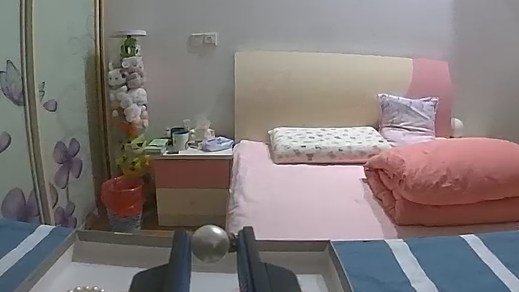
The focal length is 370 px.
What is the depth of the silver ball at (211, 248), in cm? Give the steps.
Real span ≈ 1.3 cm
Opposite edges: (211, 224), (211, 262)
Span in pixels = 262 - 224 = 38 px
Distance from the camera = focal length · real span / span in pixels = 370 · 1.3 / 38 = 12.7 cm
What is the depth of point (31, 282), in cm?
33.7
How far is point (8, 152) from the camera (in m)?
1.399
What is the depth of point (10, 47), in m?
1.372
